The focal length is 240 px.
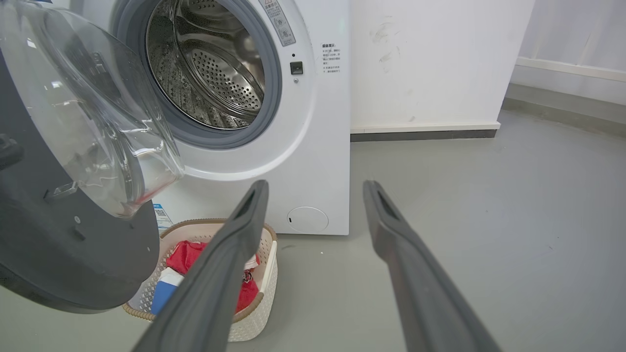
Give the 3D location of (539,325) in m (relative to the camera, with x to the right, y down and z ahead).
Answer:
(0.484, 0.323, 0.481)

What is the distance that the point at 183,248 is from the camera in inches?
23.02

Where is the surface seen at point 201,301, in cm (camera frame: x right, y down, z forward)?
(-2.8, 3.3, 6.2)

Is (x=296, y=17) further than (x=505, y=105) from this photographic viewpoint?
No

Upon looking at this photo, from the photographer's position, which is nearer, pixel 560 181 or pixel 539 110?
pixel 560 181

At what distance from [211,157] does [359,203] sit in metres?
0.49

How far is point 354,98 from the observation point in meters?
1.04

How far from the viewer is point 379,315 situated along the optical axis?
0.53m

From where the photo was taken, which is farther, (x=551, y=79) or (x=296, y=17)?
(x=551, y=79)

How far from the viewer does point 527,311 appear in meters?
0.51

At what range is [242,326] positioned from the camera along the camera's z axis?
0.44 meters

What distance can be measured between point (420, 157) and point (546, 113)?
78.9 centimetres

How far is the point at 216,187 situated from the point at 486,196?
2.783ft

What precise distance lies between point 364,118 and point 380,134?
111 millimetres

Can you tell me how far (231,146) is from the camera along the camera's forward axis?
56.2 cm

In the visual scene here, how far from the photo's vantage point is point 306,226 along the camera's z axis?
0.67 metres

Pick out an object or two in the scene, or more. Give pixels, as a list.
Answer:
- door (58, 244)

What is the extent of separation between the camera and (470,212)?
2.457ft
